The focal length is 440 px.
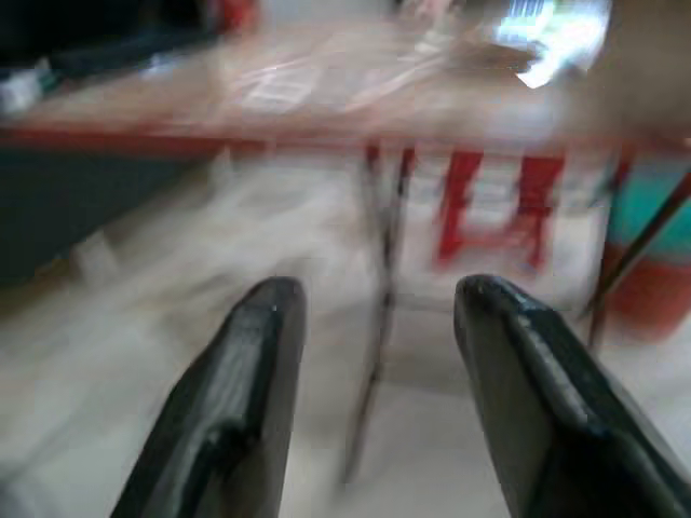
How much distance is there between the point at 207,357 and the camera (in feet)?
0.22

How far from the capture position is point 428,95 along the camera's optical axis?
1.123 feet

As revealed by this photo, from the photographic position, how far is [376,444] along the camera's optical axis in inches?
33.51

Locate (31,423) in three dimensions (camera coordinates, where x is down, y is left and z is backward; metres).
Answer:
(0.341, 0.664, -0.905)

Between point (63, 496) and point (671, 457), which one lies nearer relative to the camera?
point (671, 457)

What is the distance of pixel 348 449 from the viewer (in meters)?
0.84

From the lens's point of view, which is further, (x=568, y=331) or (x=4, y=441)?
(x=4, y=441)

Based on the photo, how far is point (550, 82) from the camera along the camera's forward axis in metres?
0.35

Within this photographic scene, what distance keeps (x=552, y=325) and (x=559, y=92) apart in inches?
12.66

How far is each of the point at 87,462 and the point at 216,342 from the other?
3.240ft

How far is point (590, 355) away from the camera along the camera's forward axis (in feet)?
0.21

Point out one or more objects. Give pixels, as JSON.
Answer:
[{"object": "red stool", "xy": [456, 201]}, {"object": "thin dark table leg", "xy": [377, 325]}, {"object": "marble-topped table", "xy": [162, 135]}]

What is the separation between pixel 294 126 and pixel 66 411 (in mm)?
927

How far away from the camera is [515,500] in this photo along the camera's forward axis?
73 millimetres

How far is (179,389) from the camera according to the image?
0.06 metres

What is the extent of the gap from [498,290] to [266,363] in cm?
4.7

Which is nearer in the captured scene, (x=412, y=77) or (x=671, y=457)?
(x=671, y=457)

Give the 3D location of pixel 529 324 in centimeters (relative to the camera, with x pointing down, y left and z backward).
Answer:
(1.0, -2.9, -7.1)
